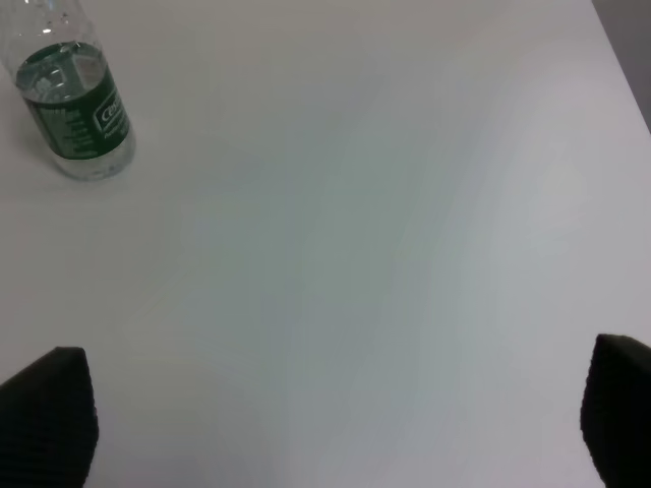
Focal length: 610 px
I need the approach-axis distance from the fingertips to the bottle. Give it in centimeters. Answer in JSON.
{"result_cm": 28.8}

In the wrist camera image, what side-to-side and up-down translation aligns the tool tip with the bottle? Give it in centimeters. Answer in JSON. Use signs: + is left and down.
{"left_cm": 16.5, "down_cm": -4.2}

